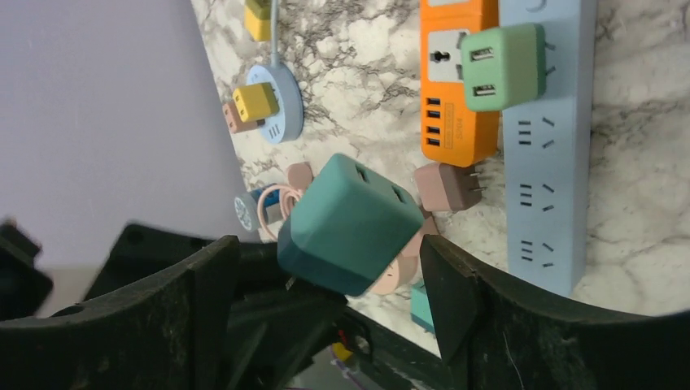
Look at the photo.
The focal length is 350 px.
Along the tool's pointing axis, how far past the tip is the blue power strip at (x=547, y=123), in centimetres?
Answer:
8.3
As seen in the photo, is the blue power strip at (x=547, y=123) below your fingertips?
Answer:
no
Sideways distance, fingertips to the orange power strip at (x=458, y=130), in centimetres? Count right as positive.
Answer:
+8.8
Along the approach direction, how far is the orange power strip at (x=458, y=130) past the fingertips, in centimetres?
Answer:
11.8
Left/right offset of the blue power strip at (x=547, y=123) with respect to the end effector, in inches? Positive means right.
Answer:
+5.0
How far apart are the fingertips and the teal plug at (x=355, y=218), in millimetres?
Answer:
23
